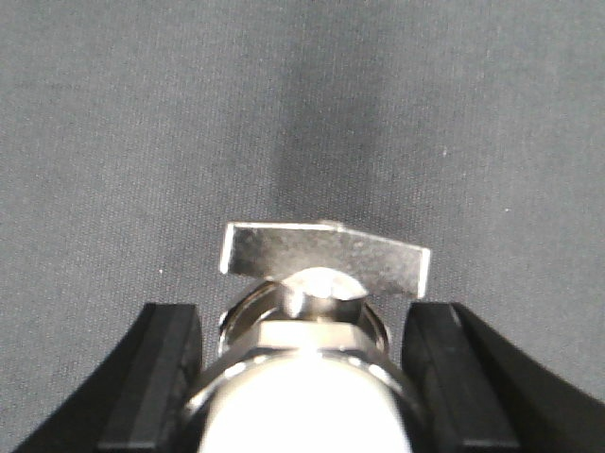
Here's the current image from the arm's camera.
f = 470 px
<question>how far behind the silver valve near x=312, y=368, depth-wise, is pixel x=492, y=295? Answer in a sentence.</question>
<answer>Seen from the camera, pixel x=492, y=295 lies further off than the silver valve near x=312, y=368 by about 17.5 cm.</answer>
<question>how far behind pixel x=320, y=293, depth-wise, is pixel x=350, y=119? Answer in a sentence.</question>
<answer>Seen from the camera, pixel x=350, y=119 lies further off than pixel x=320, y=293 by about 16.5 cm.</answer>
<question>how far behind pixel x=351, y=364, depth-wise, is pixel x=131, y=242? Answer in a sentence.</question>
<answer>Seen from the camera, pixel x=131, y=242 lies further off than pixel x=351, y=364 by about 17.6 cm.</answer>
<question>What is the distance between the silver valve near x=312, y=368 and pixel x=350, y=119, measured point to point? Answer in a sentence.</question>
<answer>Going straight from the silver valve near x=312, y=368 to pixel x=350, y=119 covers 20.4 cm.</answer>
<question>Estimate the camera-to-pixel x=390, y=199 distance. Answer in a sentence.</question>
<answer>From where the picture was taken, pixel x=390, y=199 is about 26.4 cm away.</answer>
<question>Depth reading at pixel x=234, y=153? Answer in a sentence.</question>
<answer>The camera sees pixel x=234, y=153 at a depth of 26.7 cm.</answer>
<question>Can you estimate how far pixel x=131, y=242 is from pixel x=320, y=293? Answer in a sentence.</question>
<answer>The estimated distance from pixel x=131, y=242 to pixel x=320, y=293 is 18.7 cm.</answer>
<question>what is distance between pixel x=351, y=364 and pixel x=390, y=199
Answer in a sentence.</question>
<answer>The distance separating pixel x=351, y=364 and pixel x=390, y=199 is roughly 18.7 cm.</answer>
